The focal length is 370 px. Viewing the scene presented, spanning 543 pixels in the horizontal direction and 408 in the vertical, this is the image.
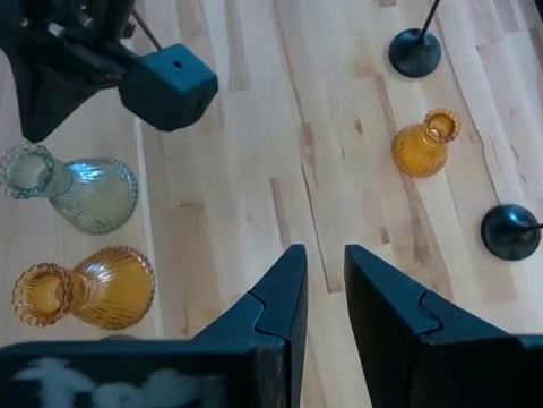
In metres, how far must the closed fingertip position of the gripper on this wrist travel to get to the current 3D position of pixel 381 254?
0.356

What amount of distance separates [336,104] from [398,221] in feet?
0.567

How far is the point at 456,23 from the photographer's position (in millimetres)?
484

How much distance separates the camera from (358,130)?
1.555ft

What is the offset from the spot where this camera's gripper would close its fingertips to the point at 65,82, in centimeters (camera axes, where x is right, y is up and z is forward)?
(-15.2, 9.7, 13.9)

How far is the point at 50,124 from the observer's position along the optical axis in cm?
27.0

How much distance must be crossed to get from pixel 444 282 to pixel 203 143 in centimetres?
35.1

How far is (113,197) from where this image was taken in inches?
13.11

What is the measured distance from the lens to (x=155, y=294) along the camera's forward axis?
0.323m

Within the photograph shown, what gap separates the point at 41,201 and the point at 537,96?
1.908 ft

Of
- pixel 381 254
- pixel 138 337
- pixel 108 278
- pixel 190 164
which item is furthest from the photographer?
pixel 190 164

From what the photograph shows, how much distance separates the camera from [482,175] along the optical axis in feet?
1.454

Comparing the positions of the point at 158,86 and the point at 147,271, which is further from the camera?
the point at 147,271

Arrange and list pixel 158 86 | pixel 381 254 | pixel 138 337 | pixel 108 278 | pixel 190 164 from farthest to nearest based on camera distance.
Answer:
1. pixel 190 164
2. pixel 381 254
3. pixel 138 337
4. pixel 108 278
5. pixel 158 86

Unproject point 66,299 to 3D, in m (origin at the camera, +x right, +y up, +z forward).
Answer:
(-0.131, -0.061, 0.245)

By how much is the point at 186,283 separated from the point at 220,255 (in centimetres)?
5.4

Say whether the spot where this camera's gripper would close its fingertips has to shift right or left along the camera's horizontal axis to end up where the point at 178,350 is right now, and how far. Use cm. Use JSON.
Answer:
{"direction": "left", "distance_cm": 2.7}

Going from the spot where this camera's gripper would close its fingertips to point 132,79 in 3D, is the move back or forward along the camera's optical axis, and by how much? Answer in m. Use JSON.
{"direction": "forward", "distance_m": 0.115}

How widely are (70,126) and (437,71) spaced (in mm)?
444

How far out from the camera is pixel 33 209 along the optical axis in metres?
0.346

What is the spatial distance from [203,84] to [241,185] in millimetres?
243

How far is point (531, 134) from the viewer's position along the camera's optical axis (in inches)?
17.50

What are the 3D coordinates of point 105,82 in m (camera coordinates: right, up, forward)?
(-0.106, 0.078, 0.243)

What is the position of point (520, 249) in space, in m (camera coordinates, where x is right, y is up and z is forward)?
(0.293, -0.054, 0.409)

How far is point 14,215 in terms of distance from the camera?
1.139ft

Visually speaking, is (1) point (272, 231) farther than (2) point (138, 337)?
Yes

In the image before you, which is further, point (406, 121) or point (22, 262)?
point (406, 121)
